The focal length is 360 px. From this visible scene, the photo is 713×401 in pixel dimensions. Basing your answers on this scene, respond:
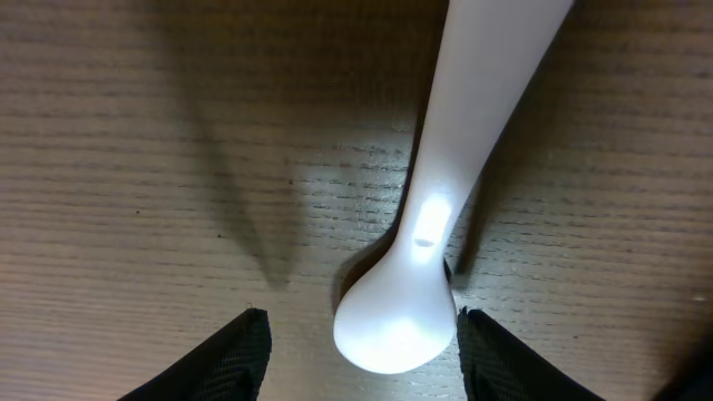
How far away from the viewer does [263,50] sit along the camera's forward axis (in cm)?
6.6

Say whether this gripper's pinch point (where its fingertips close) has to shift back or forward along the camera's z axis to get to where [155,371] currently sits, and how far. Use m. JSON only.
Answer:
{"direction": "forward", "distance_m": 0.044}

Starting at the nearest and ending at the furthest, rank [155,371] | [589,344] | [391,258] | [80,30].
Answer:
[80,30] → [391,258] → [589,344] → [155,371]

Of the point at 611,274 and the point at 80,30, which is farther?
the point at 611,274

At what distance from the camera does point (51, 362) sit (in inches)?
5.47

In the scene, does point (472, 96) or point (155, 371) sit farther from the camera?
point (155, 371)

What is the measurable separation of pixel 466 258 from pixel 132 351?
0.123 meters

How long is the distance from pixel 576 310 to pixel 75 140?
13.5 cm

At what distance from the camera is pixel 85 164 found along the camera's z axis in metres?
0.083

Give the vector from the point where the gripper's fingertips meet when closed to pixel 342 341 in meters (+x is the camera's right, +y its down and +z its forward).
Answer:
(-0.004, 0.007, 0.010)

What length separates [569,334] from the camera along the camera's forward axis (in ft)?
0.362

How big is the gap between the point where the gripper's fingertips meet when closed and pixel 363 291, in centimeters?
1.0

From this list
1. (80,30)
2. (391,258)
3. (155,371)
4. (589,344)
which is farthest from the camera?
(155,371)

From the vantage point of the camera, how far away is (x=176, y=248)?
0.320 feet

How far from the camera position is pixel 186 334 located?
0.400 feet

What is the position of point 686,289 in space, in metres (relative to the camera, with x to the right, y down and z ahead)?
(0.088, 0.024, 0.096)

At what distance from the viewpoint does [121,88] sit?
0.071 metres

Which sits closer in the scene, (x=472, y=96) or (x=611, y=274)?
(x=472, y=96)

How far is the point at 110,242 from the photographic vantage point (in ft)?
0.320

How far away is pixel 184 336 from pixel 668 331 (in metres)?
0.154

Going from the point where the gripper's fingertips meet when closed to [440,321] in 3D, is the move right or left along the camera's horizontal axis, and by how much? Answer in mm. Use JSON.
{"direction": "right", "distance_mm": 23}

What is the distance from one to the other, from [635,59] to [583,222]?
3.7 cm

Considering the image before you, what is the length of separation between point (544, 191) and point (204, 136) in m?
0.075

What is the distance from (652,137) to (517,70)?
0.107 feet

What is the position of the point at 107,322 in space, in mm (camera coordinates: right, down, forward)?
(-85, 41, 120)

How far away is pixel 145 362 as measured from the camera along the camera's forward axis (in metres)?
0.135

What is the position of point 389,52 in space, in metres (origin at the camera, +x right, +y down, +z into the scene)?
(0.005, -0.027, 0.065)
